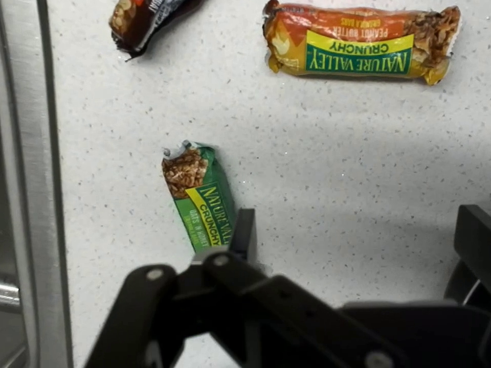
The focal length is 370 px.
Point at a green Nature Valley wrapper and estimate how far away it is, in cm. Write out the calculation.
Position in the image: (193, 171)
Edges: (176, 205), (227, 184)
Size in the image = √((227 − 176)² + (205 − 184)²) = 55 px
Real size ≈ 4.2 cm
Depth = focal length × real size ÷ size in the image = 370 × 4.2 ÷ 55 = 28.3 cm
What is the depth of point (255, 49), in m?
0.264
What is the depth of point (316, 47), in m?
0.235
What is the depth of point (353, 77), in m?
0.267
